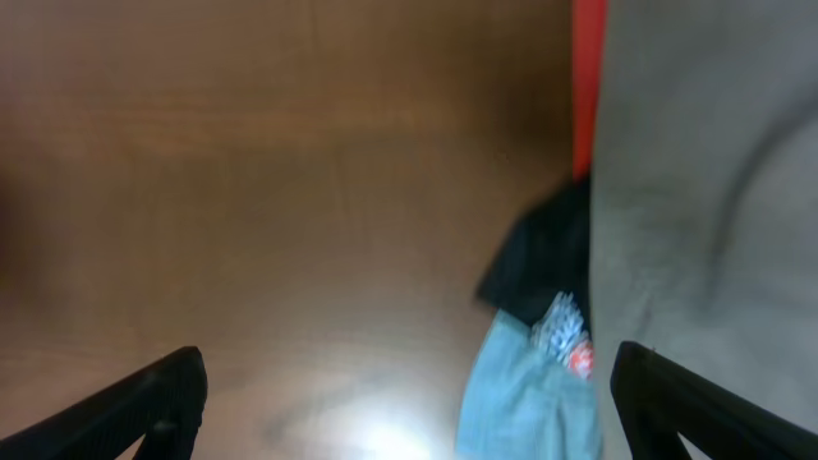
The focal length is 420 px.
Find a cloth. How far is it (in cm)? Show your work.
Location: (529, 421)
Edge pixels: (468, 385), (592, 385)
Apparent size = 592 - 468 = 124 px
True size ~ 7.9 cm
Distance = focal length * true size / apparent size = 420 * 7.9 / 124 = 26.8 cm
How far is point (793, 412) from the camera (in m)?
0.226
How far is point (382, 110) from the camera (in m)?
0.315
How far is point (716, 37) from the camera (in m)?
0.269
